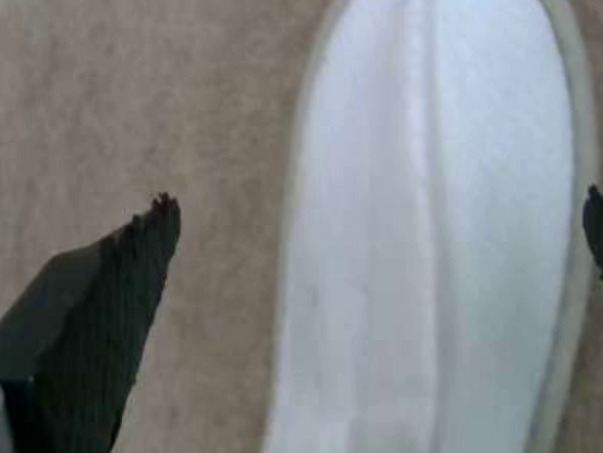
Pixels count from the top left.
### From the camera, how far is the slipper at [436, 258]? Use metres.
0.146 m

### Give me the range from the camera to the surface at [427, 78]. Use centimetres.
15.1 cm

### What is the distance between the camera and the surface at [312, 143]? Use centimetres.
18.1 cm

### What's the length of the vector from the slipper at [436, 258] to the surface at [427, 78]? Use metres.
0.042 m

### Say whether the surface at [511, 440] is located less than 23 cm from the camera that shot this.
yes

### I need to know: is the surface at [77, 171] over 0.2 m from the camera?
yes

